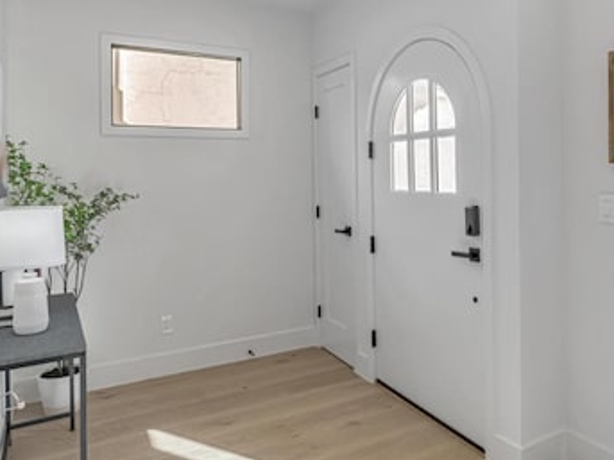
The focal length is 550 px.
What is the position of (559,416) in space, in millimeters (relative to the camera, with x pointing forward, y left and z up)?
(2430, -1147, -843)

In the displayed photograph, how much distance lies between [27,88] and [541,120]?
2.92 m

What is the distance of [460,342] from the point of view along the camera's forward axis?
2.73 meters

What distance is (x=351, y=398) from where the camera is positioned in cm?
336

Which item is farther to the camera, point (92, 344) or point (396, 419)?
point (92, 344)

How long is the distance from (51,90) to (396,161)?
2110 millimetres

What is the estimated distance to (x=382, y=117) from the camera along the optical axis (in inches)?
129

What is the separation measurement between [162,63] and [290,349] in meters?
2.23

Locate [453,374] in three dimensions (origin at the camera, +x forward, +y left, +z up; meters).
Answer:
(2.81, -0.76, -0.74)

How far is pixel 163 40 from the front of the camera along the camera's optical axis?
3729mm

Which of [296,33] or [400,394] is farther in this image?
[296,33]

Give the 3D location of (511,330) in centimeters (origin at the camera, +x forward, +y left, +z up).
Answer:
(236, -90, -44)

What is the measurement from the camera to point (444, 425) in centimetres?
290

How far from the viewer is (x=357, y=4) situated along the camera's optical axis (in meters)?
3.45

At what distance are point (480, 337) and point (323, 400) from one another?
45.8 inches

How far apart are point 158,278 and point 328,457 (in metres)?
1.75

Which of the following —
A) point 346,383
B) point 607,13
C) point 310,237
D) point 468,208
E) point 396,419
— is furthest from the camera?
point 310,237

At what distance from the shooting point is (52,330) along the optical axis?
7.78ft

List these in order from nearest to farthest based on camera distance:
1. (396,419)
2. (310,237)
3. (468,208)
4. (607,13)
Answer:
1. (607,13)
2. (468,208)
3. (396,419)
4. (310,237)

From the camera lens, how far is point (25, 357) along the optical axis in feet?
6.80

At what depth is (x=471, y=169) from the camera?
8.36ft

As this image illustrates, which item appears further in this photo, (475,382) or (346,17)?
(346,17)

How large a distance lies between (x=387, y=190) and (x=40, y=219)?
1.78 m
